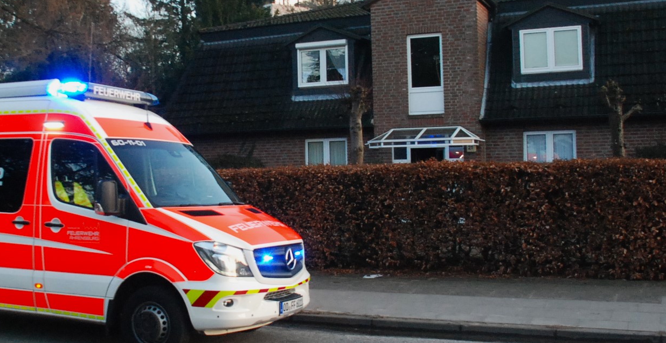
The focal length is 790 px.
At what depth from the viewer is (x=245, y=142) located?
24252mm

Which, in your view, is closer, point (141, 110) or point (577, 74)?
point (141, 110)

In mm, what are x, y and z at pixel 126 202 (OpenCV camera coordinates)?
(-2000, 300, 7531)

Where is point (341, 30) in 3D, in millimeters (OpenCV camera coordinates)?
(261, -4260, 23740)

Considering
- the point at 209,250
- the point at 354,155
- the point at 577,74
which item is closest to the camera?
the point at 209,250

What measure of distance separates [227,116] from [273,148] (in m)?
1.87

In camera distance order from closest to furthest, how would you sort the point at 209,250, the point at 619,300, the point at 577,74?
1. the point at 209,250
2. the point at 619,300
3. the point at 577,74

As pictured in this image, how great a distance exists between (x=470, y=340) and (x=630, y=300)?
8.62 feet

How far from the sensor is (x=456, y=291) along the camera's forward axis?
11265 mm

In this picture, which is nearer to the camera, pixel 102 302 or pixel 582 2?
pixel 102 302

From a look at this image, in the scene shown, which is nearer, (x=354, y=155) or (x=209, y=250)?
(x=209, y=250)

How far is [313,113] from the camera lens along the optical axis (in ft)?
76.3

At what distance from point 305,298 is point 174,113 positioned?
59.2 ft

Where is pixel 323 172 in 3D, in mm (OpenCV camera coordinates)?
(-162, 8, 13097)

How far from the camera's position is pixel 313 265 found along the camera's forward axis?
43.7 feet

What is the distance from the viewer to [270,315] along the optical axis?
761 centimetres

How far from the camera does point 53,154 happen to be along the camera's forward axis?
8.07m

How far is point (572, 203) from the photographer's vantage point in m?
11.8

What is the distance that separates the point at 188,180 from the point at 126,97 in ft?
4.55

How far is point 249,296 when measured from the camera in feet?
24.3

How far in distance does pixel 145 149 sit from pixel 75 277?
60.1 inches

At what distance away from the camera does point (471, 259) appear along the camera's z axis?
12657 mm

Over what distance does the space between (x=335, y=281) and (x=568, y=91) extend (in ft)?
38.9
